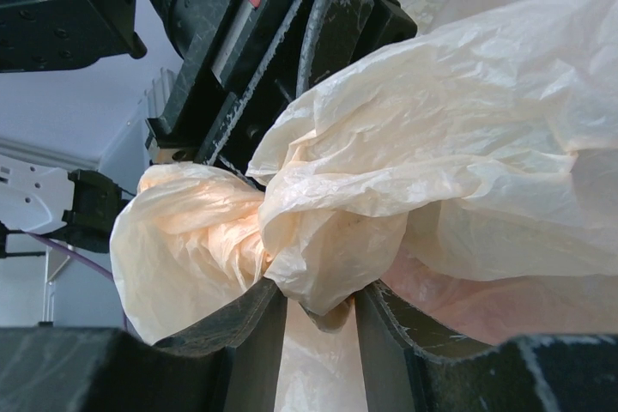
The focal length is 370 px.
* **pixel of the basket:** Basket not visible
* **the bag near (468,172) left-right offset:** 38 mm to the right
